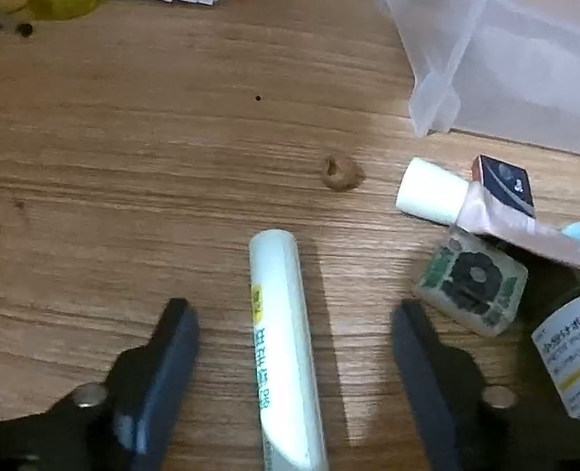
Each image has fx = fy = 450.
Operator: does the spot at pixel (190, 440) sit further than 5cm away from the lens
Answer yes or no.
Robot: Yes.
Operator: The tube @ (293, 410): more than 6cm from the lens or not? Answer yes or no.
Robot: Yes.
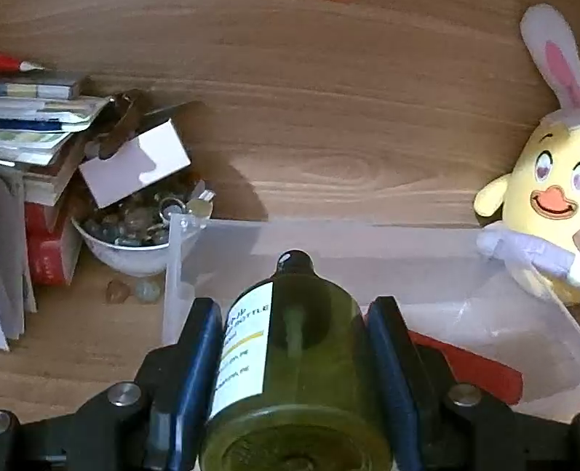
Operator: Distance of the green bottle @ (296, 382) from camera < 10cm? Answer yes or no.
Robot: Yes.
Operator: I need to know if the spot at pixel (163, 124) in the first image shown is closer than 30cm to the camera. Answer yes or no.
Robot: Yes.
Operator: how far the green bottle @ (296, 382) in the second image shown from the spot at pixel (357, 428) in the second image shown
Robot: It's about 1.4cm.
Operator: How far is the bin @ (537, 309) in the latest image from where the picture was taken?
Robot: Estimated at 28.9cm.
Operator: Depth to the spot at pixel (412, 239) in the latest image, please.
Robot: Approximately 31.8cm.
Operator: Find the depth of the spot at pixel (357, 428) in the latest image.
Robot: Depth: 7.5cm.
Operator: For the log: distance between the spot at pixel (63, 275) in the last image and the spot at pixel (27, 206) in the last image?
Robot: It comes to 6.0cm.
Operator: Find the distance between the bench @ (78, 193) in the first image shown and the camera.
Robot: I'd estimate 15.3cm.
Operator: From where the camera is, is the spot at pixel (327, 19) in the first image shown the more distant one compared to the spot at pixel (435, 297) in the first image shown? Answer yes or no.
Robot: Yes.
